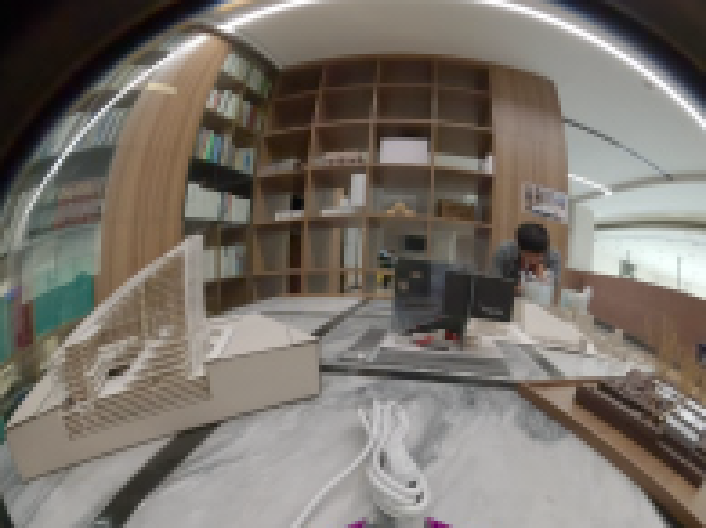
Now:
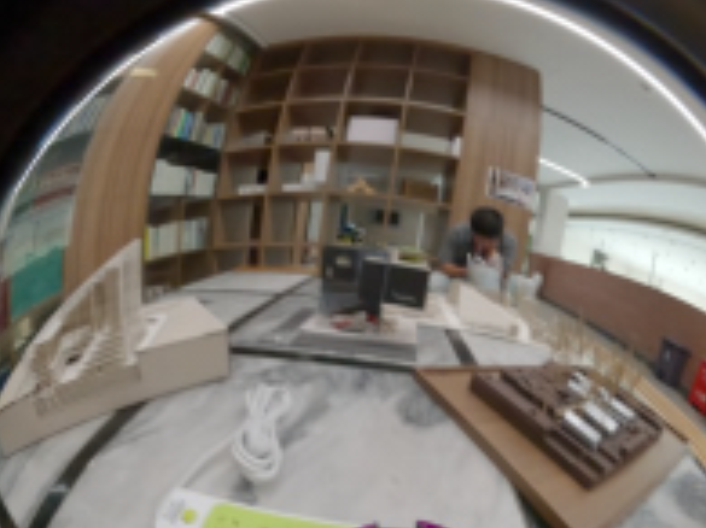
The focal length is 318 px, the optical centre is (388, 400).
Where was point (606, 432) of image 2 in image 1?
[699, 432]
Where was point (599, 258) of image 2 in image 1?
[627, 268]
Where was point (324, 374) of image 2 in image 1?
[427, 392]
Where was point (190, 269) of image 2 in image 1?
[230, 296]
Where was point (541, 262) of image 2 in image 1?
[574, 277]
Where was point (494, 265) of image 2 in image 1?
[545, 281]
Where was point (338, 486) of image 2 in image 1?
[496, 512]
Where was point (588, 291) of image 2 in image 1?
[623, 303]
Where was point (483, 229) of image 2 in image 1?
[531, 245]
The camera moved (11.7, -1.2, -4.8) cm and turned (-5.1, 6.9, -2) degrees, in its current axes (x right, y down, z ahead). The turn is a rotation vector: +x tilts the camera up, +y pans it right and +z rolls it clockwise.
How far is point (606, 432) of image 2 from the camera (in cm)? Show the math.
In image 1: (699, 432)
Lens distortion: too large to triangulate
Depth ≈ 42.9 cm
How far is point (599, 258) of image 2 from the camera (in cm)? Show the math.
In image 1: (627, 268)
Lens distortion: too large to triangulate
Depth ≈ 536.7 cm
